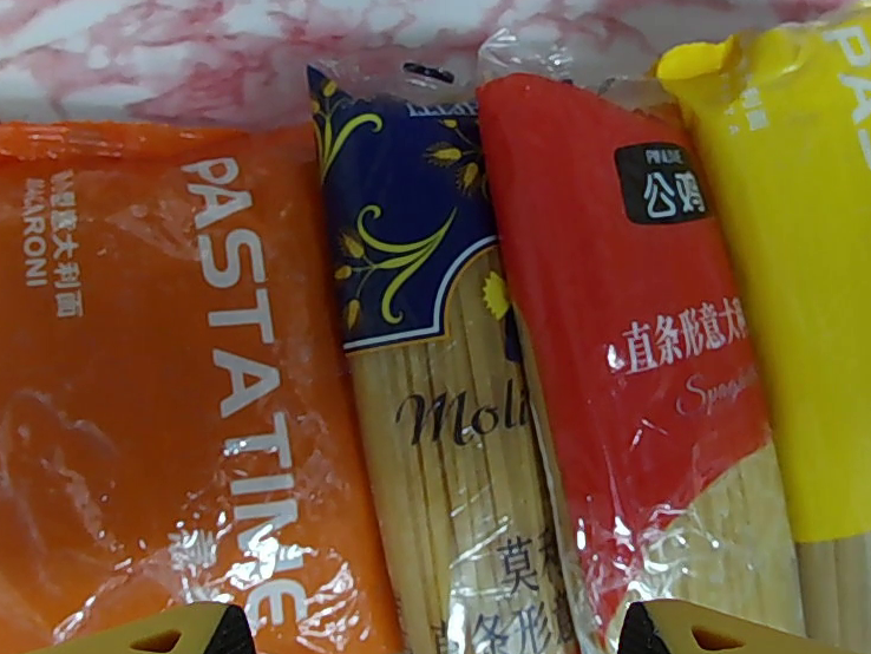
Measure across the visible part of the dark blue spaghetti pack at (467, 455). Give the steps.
Real span ≈ 4.1 cm
Endpoints: (369, 475), (536, 441)
Apparent span = √((536 − 369)² + (475 − 441)²) = 170 px
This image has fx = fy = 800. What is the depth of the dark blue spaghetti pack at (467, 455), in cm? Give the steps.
Depth = focal length × real span / apparent span = 800 × 4.1 / 170 = 19.3 cm
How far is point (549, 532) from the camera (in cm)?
18.4
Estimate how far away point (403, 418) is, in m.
0.184
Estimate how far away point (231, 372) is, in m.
0.180
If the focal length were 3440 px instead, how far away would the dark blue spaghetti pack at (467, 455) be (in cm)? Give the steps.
Depth = focal length × real span / apparent span = 3440 × 4.1 / 170 = 83.0 cm
